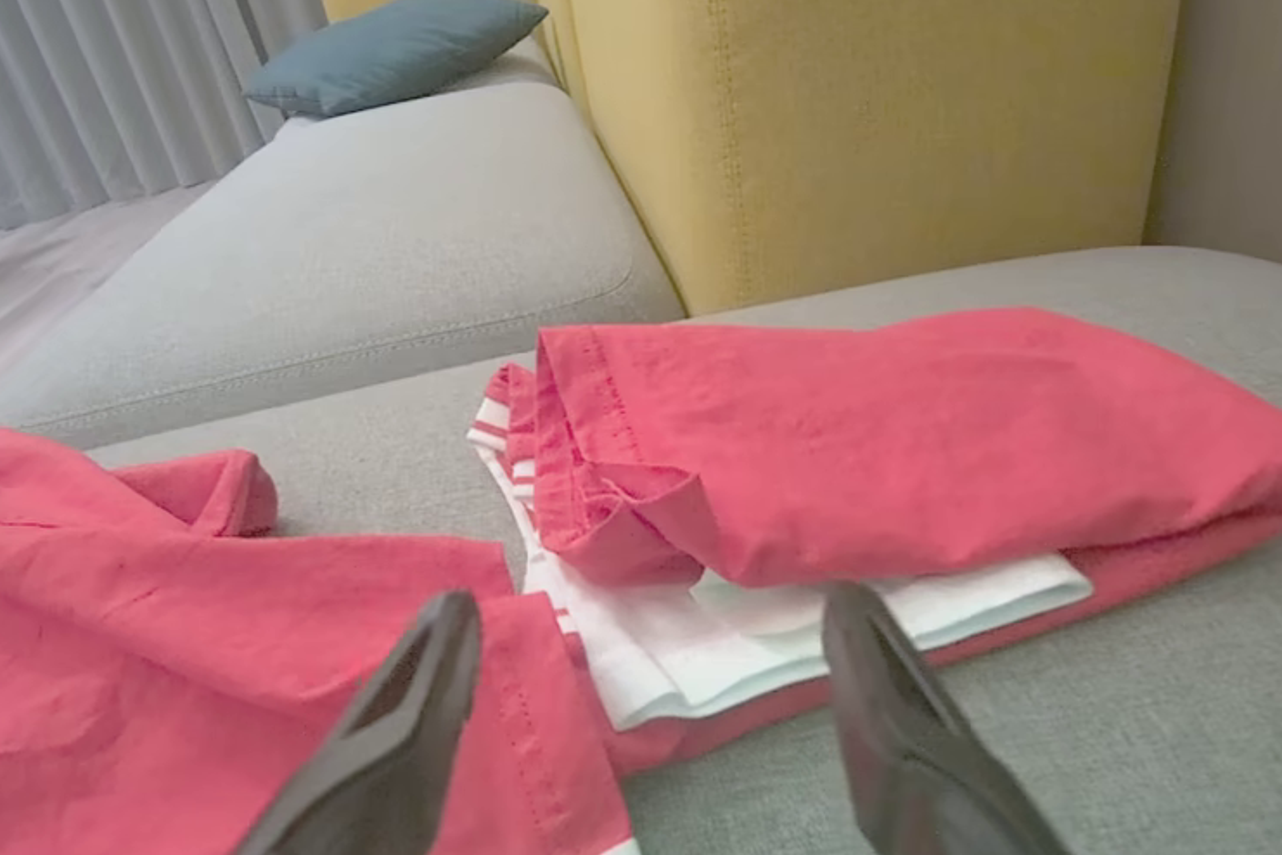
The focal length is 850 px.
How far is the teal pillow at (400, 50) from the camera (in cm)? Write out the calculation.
Real size ≈ 54.5 cm
Edge pixels: (263, 103), (527, 3)
Size in pixels = sqrt((527 - 263)^2 + (103 - 3)^2) = 282 px
Depth = focal length * real size / size in pixels = 850 * 54.5 / 282 = 164.3 cm
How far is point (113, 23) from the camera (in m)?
3.150
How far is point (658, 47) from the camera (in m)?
0.564
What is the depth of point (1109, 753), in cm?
19.3
